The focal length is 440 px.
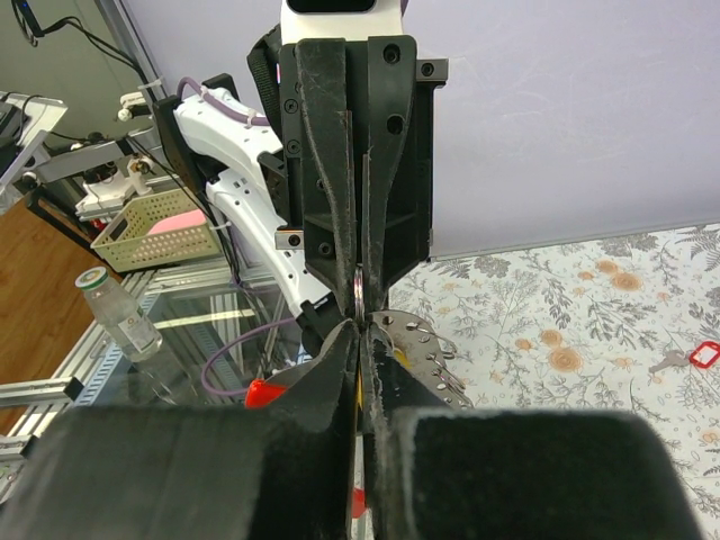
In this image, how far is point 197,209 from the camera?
109.5cm

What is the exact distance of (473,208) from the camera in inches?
31.25

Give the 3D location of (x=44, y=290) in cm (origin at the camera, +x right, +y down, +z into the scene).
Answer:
(-145.2, 7.1, 197.9)

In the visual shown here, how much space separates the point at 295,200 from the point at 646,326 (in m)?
0.56

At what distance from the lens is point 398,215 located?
20.2cm

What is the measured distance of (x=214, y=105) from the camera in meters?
0.44

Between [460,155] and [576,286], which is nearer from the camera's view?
[576,286]

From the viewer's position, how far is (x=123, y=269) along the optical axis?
39.42 inches

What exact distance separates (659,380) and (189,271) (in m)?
0.85

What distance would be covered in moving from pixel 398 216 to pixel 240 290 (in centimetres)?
70.0

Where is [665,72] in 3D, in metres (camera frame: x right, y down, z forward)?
(0.439, -0.295, 0.633)

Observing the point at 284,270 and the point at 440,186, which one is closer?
the point at 284,270

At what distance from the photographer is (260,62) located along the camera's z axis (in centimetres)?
27.7

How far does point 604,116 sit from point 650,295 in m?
0.28

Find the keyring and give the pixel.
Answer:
[357, 295]

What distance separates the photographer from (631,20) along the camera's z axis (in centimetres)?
59.7

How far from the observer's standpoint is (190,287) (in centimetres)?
89.6

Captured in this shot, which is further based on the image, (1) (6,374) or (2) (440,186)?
(1) (6,374)
